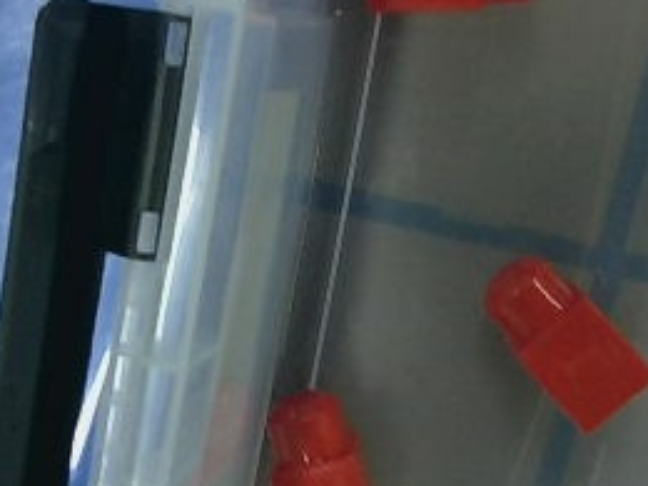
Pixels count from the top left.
Input: How far does the camera sit from point (367, 392) in inches?
Output: 15.7 inches
Input: Can you tell how far point (193, 257) is from the camera in inches?
Output: 7.9 inches
Input: Of the two, point (277, 56) and point (497, 78), which is closest to the camera?
Output: point (277, 56)
Input: So how far away from us is point (522, 218) in this picture in inches?
Output: 15.3 inches
Input: Give me the direct distance from point (367, 392) to point (636, 198). Answer in inches.
Output: 4.4 inches
Input: What's the spatial distance between point (277, 56) and point (193, 257) in inches?
Output: 2.7 inches
